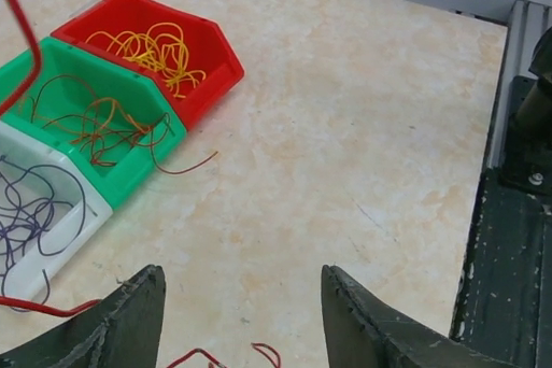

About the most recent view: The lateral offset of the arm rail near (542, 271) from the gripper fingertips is 28.4 cm to the right.
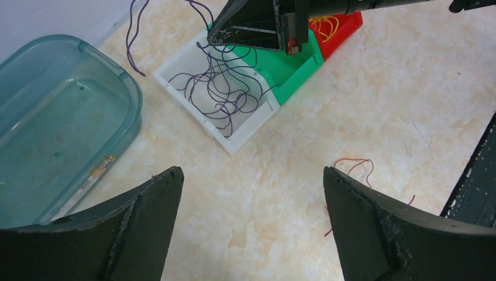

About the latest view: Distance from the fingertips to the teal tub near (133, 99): 31.5 cm.
